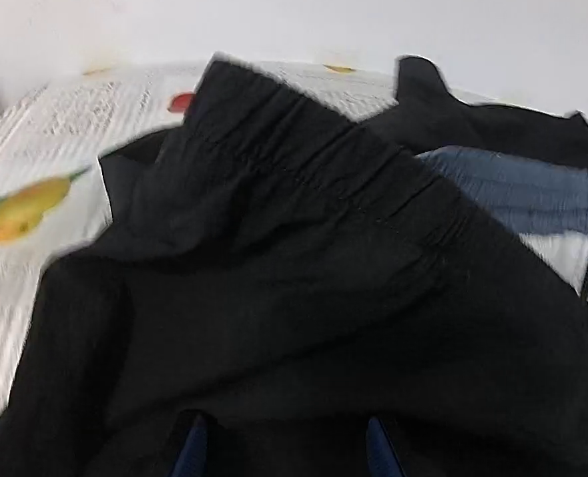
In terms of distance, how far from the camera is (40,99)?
31.9cm

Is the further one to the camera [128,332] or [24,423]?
[128,332]

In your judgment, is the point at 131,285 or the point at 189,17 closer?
the point at 131,285

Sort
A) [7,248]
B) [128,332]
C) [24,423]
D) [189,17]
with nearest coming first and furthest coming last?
[24,423], [128,332], [7,248], [189,17]

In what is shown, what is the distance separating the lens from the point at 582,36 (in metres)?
0.36

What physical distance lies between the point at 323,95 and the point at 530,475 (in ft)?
1.09

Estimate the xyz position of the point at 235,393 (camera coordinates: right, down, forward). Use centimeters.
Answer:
(-2.0, 5.1, 12.7)

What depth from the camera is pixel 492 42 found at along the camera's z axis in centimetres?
38.0

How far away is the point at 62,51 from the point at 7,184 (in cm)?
19.6

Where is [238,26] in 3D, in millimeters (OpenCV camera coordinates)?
(-52, -211, 362)

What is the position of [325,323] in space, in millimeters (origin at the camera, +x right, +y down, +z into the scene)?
(11, 28, 136)

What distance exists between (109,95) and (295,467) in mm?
331

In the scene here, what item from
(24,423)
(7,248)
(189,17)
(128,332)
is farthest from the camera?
(189,17)

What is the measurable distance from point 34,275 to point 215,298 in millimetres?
116

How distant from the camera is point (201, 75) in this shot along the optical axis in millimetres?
359

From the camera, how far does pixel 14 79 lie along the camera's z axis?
345mm

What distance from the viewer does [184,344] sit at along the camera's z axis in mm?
133

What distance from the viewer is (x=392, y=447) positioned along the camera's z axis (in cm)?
9.0

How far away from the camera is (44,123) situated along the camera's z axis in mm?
286

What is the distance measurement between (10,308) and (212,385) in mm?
123

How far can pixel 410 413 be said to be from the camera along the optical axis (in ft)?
0.40

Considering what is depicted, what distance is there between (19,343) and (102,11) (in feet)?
1.07
